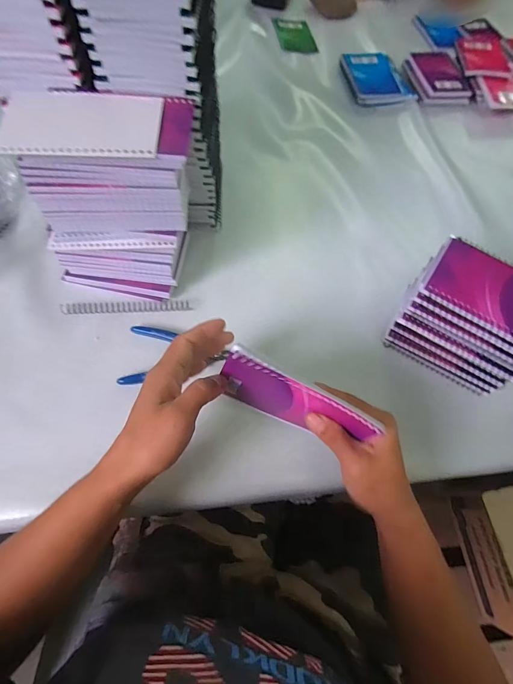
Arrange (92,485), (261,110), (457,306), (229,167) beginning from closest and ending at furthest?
(92,485) → (457,306) → (229,167) → (261,110)

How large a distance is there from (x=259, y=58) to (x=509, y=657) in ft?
4.597

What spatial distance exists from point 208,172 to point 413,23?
730 millimetres

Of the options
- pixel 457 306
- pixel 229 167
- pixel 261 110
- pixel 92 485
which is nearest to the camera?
pixel 92 485

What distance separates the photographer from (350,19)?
0.737 metres

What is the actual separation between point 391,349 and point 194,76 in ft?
1.126

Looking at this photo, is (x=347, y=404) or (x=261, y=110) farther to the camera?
(x=261, y=110)

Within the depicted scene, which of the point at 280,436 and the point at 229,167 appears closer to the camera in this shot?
the point at 280,436

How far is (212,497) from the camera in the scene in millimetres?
342

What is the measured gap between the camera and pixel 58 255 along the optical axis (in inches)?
15.44

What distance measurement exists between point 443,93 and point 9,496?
0.917 meters

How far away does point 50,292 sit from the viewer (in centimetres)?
41.2

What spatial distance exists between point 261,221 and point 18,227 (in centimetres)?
31.5

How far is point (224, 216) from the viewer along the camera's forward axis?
48.6cm

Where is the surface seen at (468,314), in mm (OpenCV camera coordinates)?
(198, -26, 318)

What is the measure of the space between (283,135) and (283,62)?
7.99 inches

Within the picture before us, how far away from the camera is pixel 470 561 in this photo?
2.774 feet

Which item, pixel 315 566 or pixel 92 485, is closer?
pixel 92 485

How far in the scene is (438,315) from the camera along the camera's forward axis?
1.120 ft

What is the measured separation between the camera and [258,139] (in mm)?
566

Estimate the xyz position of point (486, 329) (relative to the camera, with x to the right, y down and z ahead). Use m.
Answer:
(0.218, -0.012, 0.323)

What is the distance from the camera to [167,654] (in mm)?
231

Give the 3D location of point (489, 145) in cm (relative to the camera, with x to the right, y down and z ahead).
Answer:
(41.6, -35.1, 60.6)
